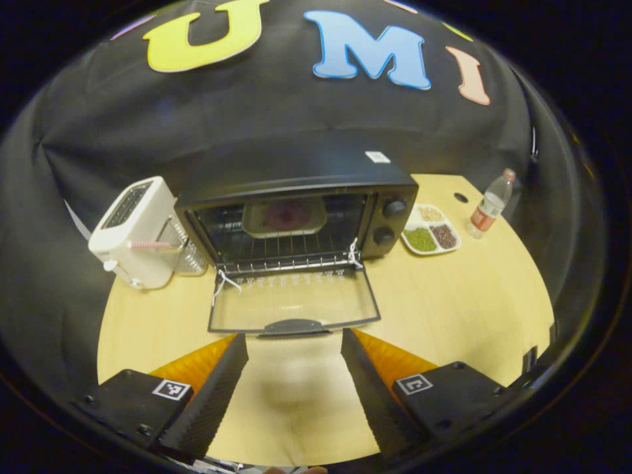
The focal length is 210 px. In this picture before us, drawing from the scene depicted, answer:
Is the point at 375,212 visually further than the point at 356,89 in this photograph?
No

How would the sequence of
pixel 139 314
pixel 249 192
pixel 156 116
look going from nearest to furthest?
pixel 249 192 < pixel 139 314 < pixel 156 116

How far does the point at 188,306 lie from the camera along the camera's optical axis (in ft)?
1.058

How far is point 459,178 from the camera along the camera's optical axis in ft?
2.168

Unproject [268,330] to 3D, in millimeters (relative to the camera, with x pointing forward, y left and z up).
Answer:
(278, 67, -157)

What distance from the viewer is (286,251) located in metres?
0.391

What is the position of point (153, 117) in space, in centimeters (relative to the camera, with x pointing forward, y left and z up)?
(34.2, 41.0, 37.0)

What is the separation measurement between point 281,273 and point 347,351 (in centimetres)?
27.0

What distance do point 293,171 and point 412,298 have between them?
0.317 meters

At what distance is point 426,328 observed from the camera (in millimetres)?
298

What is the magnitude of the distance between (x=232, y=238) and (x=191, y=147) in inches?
13.33

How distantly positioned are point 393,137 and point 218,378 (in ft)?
2.262

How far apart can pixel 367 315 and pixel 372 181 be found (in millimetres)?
240

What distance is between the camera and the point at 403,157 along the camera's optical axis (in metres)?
0.600

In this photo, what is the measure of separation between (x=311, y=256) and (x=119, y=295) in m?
0.473

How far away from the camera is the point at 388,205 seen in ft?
0.953

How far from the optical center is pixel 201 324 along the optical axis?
0.980 feet

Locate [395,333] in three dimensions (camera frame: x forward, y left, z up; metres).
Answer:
(0.298, -0.137, -0.177)

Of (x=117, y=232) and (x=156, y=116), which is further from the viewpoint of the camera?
(x=156, y=116)

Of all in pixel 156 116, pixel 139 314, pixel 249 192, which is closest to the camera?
pixel 249 192

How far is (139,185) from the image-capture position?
1.160ft

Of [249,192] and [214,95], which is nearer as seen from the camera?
[249,192]

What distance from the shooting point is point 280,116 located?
45.3 centimetres
